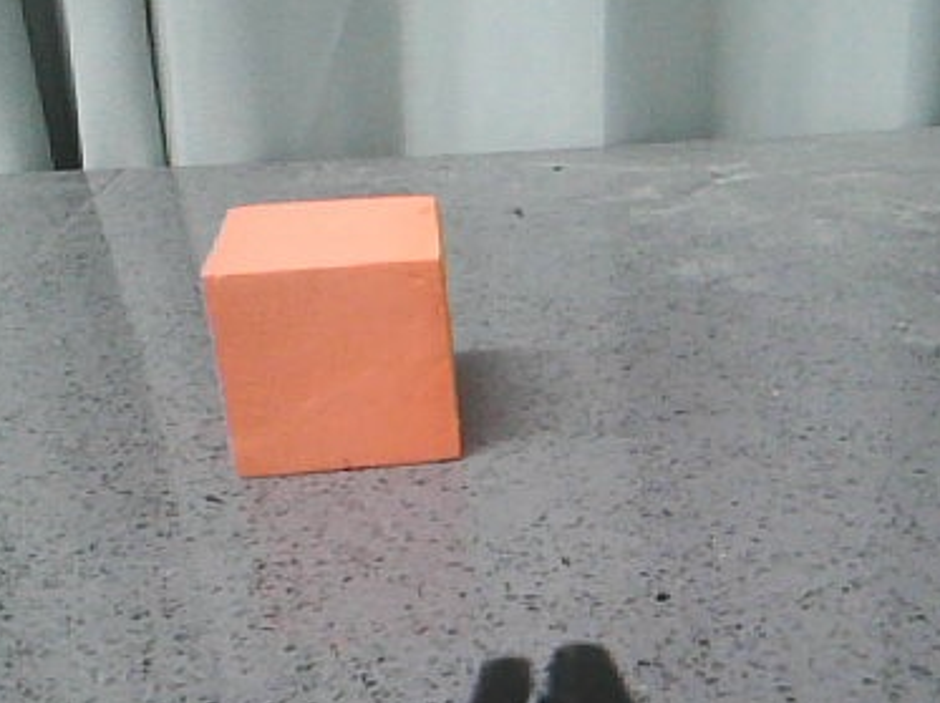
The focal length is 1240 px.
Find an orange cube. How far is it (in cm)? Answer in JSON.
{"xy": [323, 291], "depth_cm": 31.8}
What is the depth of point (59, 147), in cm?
66.6
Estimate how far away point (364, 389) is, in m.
0.331
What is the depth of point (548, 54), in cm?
63.5
